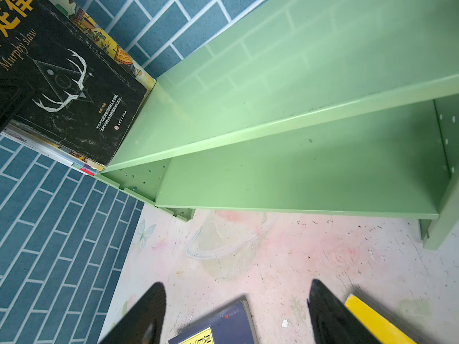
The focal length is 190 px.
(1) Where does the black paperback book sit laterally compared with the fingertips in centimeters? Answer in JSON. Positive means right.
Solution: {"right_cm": -26.6}
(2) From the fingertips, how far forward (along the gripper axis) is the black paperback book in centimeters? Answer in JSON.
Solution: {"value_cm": 22.9}
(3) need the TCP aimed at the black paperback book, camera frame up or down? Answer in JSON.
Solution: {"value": "up"}
